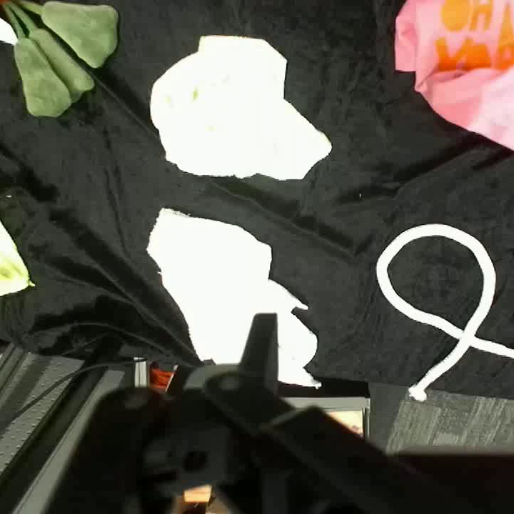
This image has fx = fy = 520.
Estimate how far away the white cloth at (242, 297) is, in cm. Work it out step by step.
Real size ≈ 12.5 cm
Endpoints: (187, 323), (274, 282)
Size in pixels = sqrt((274 - 187)^2 + (323 - 282)^2) = 96 px
Distance = focal length * real size / size in pixels = 520 * 12.5 / 96 = 67.7 cm
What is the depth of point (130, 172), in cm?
63.1
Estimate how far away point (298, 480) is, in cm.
8.8
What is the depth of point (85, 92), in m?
0.592
